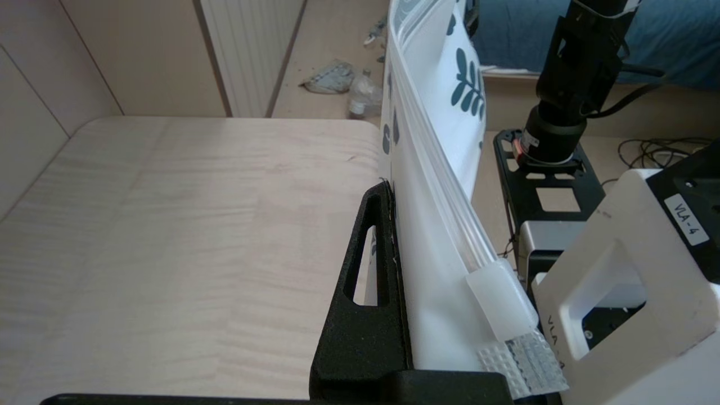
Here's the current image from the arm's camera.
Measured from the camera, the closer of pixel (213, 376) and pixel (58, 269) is pixel (213, 376).
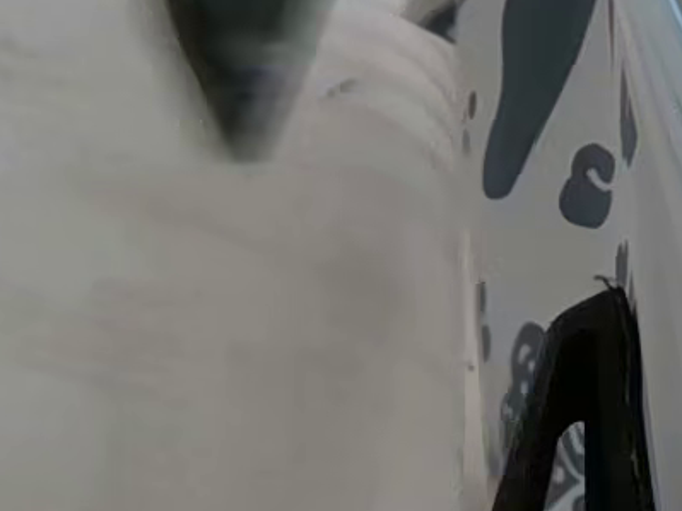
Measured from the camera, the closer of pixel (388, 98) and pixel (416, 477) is pixel (416, 477).
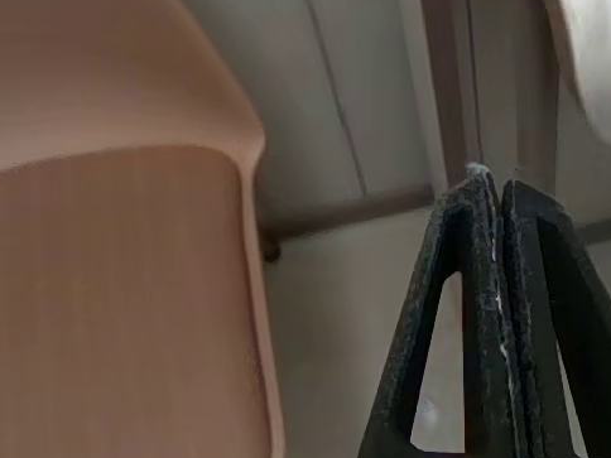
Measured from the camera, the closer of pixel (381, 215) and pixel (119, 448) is pixel (119, 448).
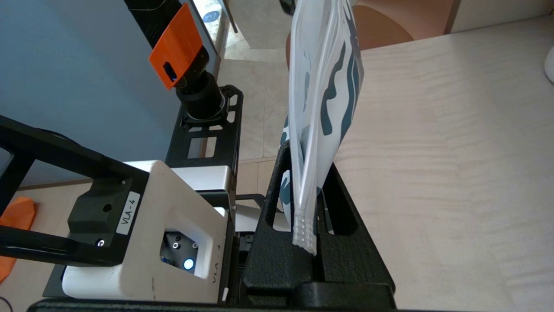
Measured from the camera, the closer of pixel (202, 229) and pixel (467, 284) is pixel (467, 284).
